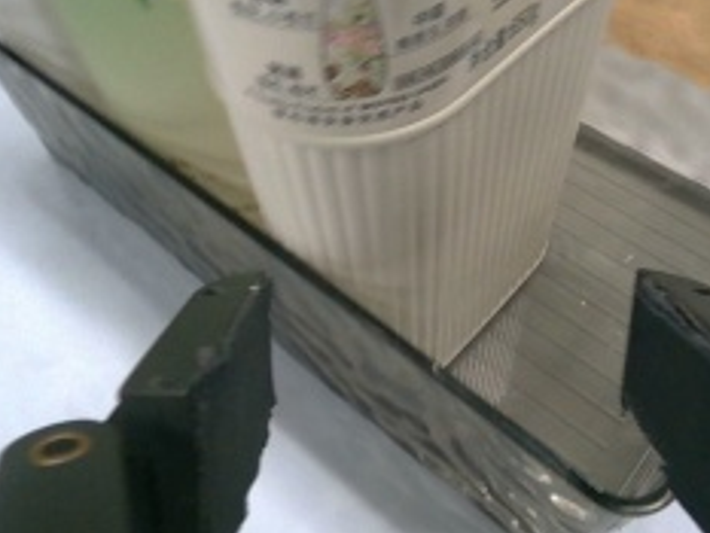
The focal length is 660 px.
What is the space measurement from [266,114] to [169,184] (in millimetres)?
73

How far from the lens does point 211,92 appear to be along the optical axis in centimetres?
16.2

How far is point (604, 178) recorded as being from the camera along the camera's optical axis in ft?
0.815

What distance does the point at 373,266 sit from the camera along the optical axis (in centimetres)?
14.5

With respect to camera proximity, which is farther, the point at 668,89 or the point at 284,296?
the point at 668,89

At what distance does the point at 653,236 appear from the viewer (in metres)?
0.233

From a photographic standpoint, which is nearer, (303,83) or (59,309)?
(303,83)

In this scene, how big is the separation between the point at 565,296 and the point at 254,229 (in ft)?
0.386

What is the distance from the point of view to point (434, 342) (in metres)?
0.185

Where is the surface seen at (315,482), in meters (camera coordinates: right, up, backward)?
(-0.012, -0.065, -0.199)

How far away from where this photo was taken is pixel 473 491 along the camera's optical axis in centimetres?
17.5

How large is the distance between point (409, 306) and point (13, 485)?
4.25 inches

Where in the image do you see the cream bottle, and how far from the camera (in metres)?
(418, 111), 0.110 metres

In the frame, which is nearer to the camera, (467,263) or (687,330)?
(687,330)

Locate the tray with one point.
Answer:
(358, 357)

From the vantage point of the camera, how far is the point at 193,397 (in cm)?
7.1

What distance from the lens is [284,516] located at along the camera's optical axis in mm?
194

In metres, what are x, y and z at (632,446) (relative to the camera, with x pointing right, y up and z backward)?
(0.084, -0.054, -0.194)

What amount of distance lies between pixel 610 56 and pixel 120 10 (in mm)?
170
